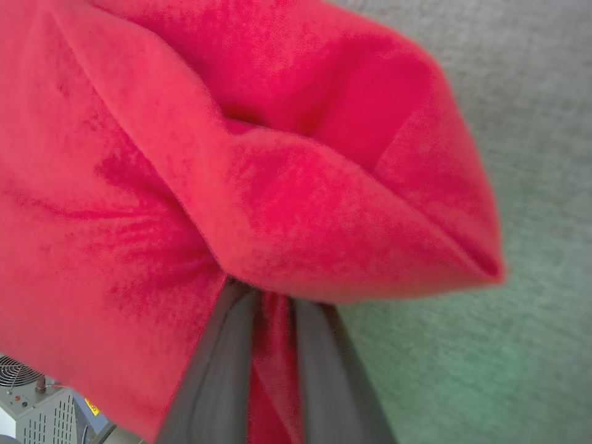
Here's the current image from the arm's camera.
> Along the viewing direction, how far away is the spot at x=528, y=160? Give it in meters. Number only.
0.070
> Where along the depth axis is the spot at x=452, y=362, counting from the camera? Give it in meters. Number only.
0.085
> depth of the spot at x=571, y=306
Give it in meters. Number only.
0.073
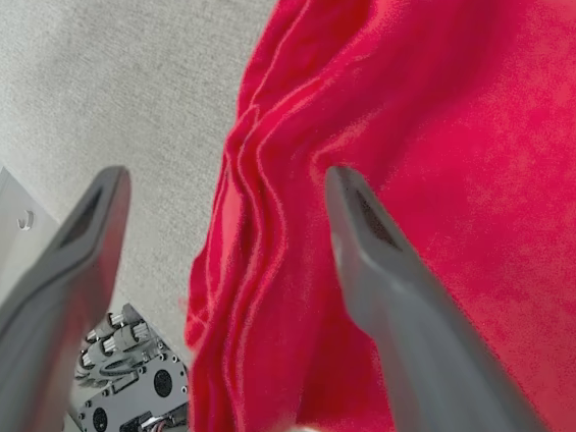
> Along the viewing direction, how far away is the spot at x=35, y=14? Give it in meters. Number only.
0.315
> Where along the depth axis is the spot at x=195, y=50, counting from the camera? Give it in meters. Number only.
0.225
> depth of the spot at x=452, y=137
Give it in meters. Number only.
0.153
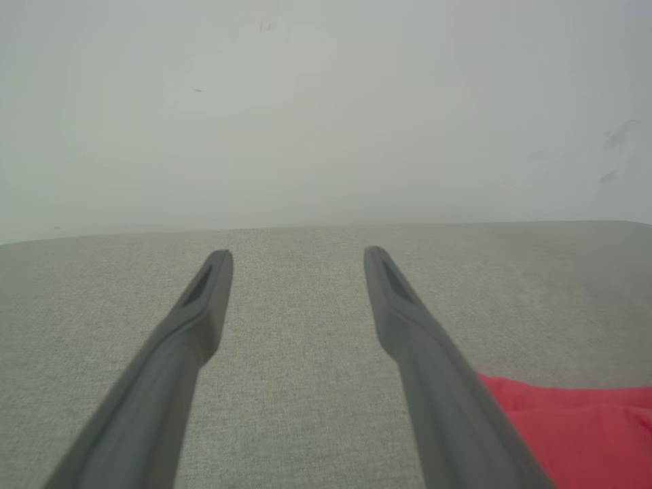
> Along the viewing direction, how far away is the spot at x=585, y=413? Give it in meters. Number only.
0.212
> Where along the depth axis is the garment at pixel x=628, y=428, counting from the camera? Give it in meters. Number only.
0.203
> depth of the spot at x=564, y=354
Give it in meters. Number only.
0.272
